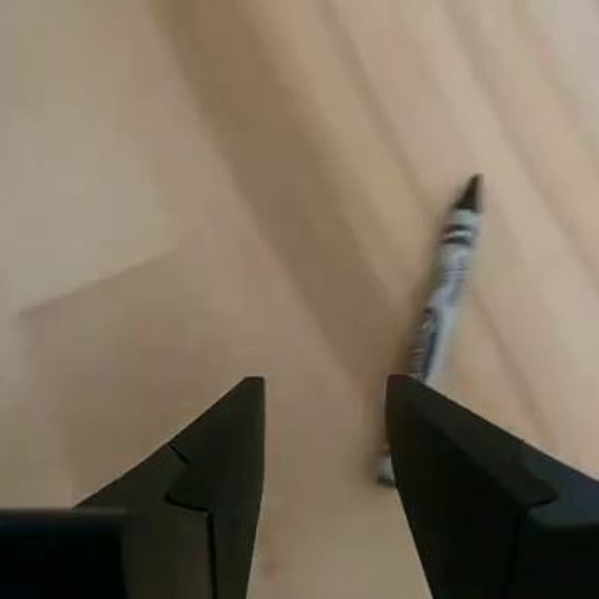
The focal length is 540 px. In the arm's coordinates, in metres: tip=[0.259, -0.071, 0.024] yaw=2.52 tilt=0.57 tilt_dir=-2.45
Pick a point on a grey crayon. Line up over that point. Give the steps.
Grey crayon: pixel (463, 223)
Where the gripper would land: (300, 398)
Error right in the picture ≈ 0.049 m
Error up in the picture ≈ 0.051 m
Picture right, in the arm's axes = (cos(yaw), sin(yaw)) = (cos(2.52), sin(2.52)) = (-0.813, 0.582)
Picture up, in the arm's axes = (-sin(yaw), cos(yaw)) = (-0.582, -0.813)
Move = error right × picture right + error up × picture up = 0.049 × (-0.813, 0.582) + 0.051 × (-0.582, -0.813) = (-0.070, -0.013) m
Target = tip + move = (0.259, -0.071) + (-0.070, -0.013) = (0.189, -0.084) m
Distance to move = √((-0.070)² + (-0.013)²) = 0.071 m
Already lined up (within 0.02 m)? 0.071 ≥ 0.02, so no
